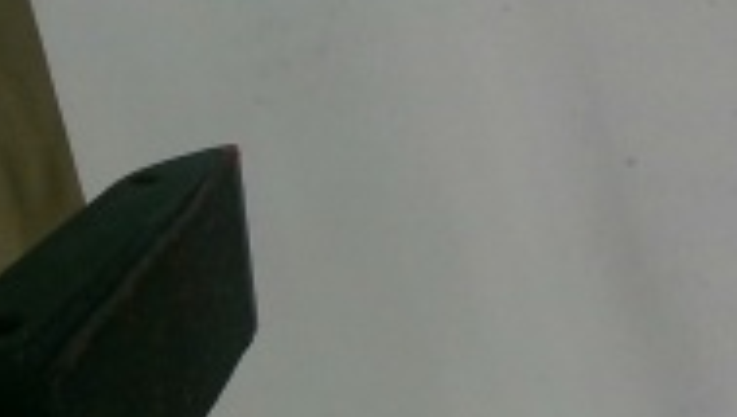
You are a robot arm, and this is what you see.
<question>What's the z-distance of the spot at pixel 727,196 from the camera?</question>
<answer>24.2 centimeters.</answer>
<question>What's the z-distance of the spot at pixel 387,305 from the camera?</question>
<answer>26.9 centimeters.</answer>
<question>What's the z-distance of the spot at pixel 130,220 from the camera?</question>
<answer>8.4 centimeters.</answer>
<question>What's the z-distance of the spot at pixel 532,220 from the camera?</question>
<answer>25.6 centimeters.</answer>
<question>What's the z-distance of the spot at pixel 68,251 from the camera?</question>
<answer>8.0 centimeters.</answer>
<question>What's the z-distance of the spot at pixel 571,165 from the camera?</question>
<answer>25.2 centimeters.</answer>
